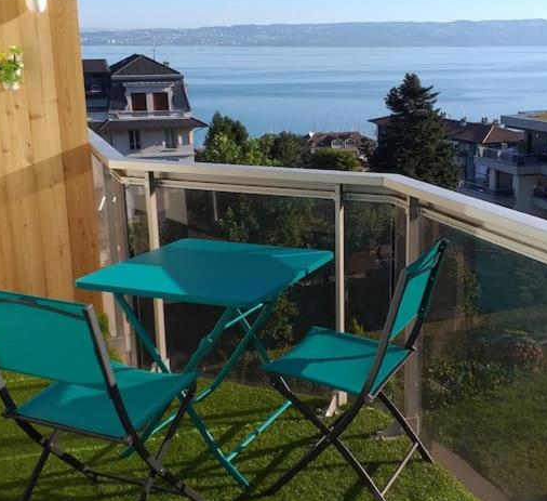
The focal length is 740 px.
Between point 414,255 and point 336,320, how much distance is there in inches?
21.3

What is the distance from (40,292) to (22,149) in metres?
0.85

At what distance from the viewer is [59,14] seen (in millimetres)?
4121

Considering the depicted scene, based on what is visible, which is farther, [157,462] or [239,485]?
[239,485]

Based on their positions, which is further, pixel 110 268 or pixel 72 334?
pixel 110 268

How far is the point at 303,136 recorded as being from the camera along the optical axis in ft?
184

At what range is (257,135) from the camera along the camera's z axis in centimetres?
4951

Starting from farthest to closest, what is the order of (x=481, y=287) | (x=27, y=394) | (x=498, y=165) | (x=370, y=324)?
(x=498, y=165), (x=27, y=394), (x=370, y=324), (x=481, y=287)

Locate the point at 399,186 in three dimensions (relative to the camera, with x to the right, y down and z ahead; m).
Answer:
(0.46, -0.23, 2.68)

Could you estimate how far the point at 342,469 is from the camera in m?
2.72

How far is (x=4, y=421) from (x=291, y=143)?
41473 mm

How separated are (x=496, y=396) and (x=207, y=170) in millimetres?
1561

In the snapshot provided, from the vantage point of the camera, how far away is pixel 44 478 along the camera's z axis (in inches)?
107

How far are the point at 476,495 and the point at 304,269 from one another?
0.95 m

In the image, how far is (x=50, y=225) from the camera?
435 centimetres

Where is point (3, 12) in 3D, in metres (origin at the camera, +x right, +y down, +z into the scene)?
(-1.49, -1.31, 4.03)

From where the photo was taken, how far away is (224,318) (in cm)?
258

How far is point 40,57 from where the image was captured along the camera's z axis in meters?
4.12

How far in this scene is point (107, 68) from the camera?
103 ft

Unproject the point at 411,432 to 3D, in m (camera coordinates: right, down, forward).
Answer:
(0.49, 0.64, 2.63)

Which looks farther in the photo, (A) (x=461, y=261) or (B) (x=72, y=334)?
(A) (x=461, y=261)

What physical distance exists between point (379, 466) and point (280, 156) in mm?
39131

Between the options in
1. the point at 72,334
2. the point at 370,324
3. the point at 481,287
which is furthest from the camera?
the point at 370,324
